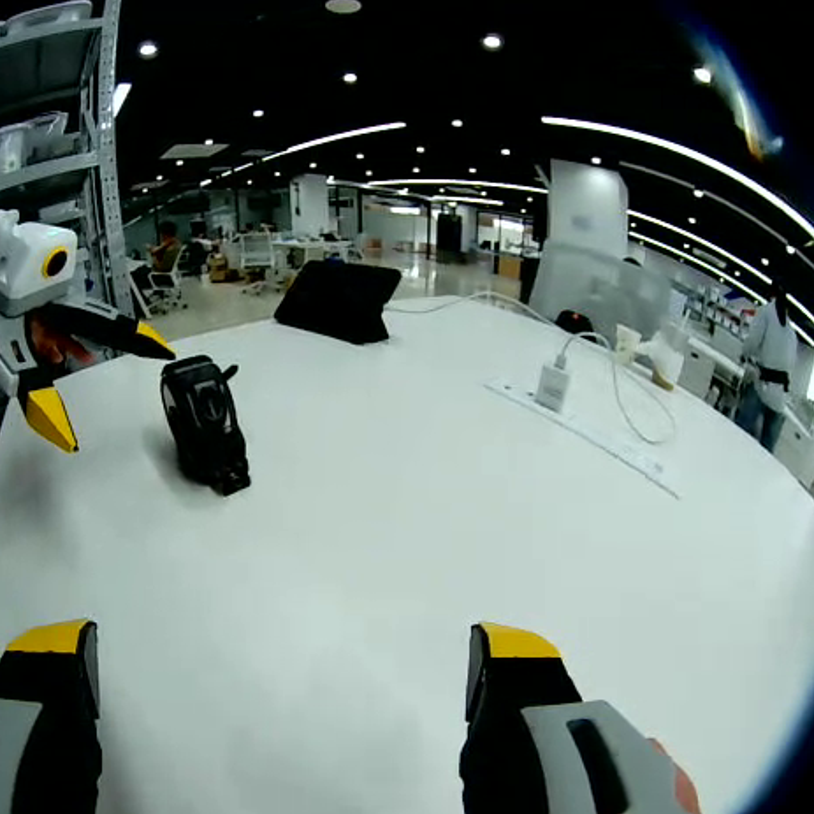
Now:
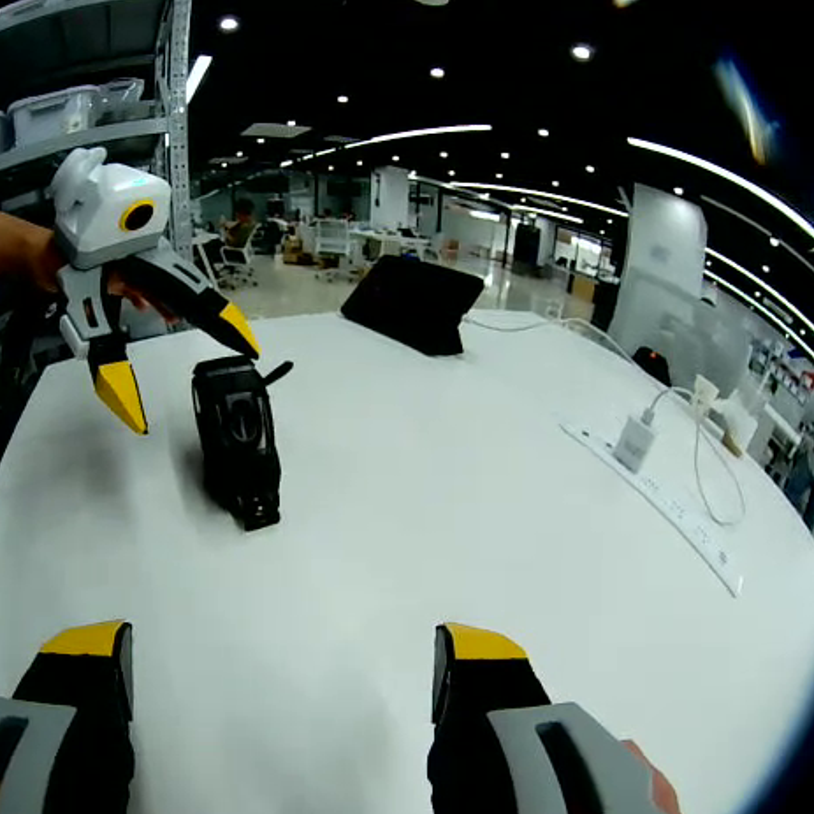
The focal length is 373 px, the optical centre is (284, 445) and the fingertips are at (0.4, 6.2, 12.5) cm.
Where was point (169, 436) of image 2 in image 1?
[141, 432]
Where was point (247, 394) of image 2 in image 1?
[211, 382]
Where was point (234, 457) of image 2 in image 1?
[208, 437]
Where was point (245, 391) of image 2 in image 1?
[209, 380]
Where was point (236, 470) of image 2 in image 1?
[211, 445]
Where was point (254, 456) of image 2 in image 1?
[222, 432]
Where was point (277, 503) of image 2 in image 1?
[246, 468]
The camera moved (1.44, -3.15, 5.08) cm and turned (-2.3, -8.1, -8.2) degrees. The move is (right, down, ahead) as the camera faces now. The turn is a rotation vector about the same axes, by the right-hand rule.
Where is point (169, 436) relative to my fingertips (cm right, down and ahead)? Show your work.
Match in image 1: (141, 432)
Lens distortion: too large to triangulate
Depth by eye ≈ 32.7 cm
Right of the camera ≈ -10.4 cm
Down from the camera ≈ -0.7 cm
Offset = (right, down, depth) - fingertips = (-10.4, -0.7, 32.7) - (0.4, 6.2, 12.5) = (-10.8, -6.9, 20.2) cm
Between the fingers? no
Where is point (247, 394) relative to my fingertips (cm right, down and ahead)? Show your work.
Match in image 1: (211, 382)
Lens distortion: small
Without the rotation = (211, 382) rotated by (2.3, 8.1, 8.2) degrees = (275, 362)
Parallax in y = 362 - 394 = -32 px
Pixels from centre = 362 - 445 = -83 px
Depth = (focal length * move down - pixels from centre * move ahead) / parallax = (373 * (-3.15) - (-83) * 5.08) / (-32) = (-1174.95 - (-421.64)) / (-32) = -753.31 / (-32) = 23.5 cm
Right of the camera = (x - centre x) * depth / focal length = (247 - 284) * 23.5 / 373 = -2.3 cm
Down from the camera = (y - centre y) * depth / focal length = (394 - 445) * 23.5 / 373 = -3.2 cm
Offset = (right, down, depth) - fingertips = (-2.3, -3.2, 23.5) - (0.4, 6.2, 12.5) = (-2.7, -9.4, 11.0) cm
Between the fingers? no
